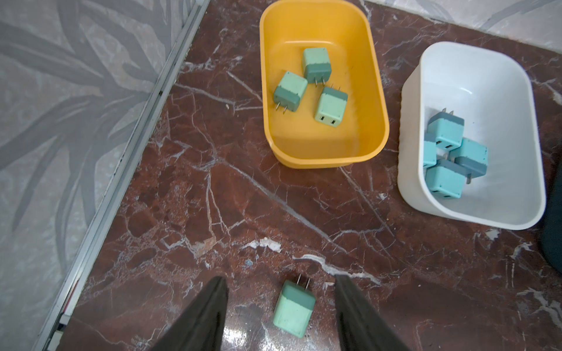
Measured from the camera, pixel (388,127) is 25.5 centimeters away.
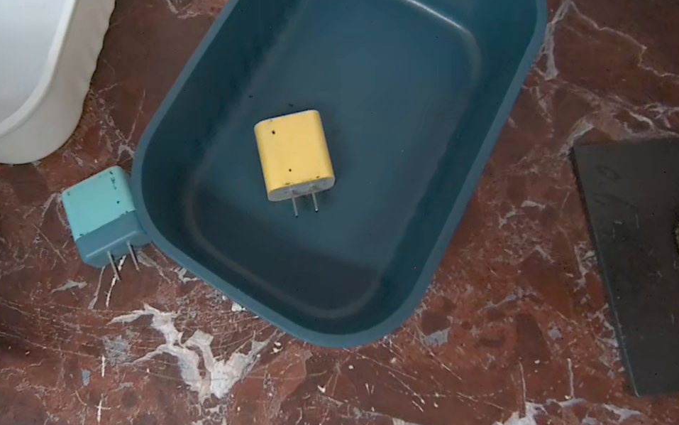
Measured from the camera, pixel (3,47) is 31.4 centimeters away.
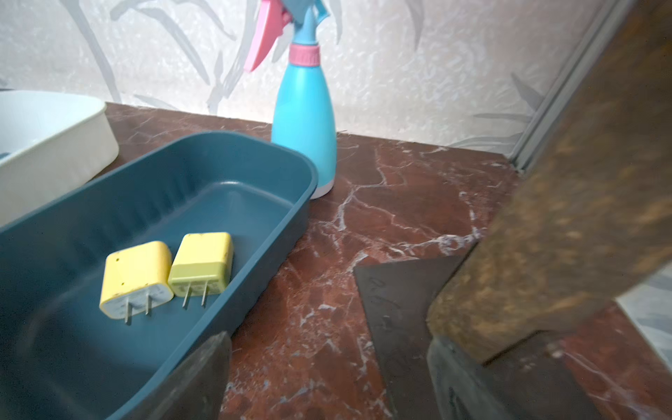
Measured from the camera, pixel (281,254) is 20.7 centimeters away.
